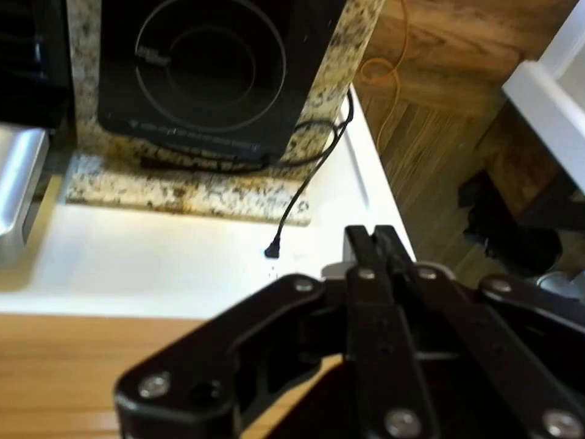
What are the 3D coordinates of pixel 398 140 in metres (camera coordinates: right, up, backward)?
(0.498, 0.371, -2.097)

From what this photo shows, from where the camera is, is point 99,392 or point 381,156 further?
point 381,156

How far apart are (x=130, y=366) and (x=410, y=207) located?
7.713 feet

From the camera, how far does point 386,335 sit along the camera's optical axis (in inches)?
3.71

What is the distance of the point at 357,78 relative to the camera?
5.949 feet

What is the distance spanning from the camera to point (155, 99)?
0.65 m

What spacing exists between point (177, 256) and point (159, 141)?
0.18 m

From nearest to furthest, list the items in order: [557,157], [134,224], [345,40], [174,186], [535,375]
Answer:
[535,375] → [345,40] → [134,224] → [174,186] → [557,157]

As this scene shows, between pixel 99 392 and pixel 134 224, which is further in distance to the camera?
pixel 134 224

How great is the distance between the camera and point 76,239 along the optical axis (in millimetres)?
687

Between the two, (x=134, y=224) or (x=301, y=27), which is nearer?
(x=301, y=27)

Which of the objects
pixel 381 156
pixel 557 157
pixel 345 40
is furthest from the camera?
pixel 381 156

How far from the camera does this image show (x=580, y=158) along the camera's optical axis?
1544 mm

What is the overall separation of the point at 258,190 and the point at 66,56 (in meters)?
0.37

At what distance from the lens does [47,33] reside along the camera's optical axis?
0.61 m

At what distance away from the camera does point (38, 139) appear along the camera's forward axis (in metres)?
0.59

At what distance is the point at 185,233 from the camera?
29.57 inches

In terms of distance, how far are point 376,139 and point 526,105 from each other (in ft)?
2.05

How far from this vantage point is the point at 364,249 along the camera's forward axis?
0.485ft

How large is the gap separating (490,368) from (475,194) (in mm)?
2436

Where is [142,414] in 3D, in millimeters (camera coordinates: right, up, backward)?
(-26, -34, -78)

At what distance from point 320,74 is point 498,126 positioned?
1.60 meters

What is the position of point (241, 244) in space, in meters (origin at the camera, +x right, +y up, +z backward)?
(-0.089, -0.043, -0.768)
